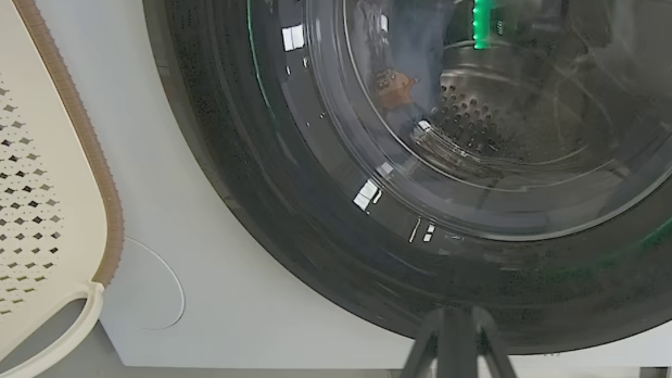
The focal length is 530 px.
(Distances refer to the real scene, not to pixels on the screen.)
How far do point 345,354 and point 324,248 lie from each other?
14.3cm

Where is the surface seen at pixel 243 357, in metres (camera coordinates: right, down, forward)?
(-0.089, 0.167, 0.545)

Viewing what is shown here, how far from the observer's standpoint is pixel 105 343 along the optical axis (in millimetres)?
622

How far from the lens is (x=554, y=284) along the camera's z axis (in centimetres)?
37.1

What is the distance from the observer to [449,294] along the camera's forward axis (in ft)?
1.316

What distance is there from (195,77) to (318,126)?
85mm

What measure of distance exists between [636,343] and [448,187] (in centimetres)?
21.1

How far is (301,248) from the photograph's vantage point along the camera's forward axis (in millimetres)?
418

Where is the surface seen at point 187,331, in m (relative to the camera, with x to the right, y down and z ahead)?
(-0.141, 0.140, 0.552)

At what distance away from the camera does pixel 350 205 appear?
1.333 ft

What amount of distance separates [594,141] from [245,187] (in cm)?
26.4

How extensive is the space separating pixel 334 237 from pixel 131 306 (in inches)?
9.99

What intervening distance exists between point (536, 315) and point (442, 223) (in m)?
0.104

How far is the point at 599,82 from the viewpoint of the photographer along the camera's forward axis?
36.5 cm

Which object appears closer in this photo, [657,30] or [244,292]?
[657,30]

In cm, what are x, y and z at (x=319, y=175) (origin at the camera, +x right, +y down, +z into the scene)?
(-1.1, -0.9, 40.1)

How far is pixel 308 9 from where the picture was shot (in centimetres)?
38.9

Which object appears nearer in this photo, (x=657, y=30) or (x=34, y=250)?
(x=657, y=30)

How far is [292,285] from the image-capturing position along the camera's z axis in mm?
485

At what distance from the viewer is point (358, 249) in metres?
0.409
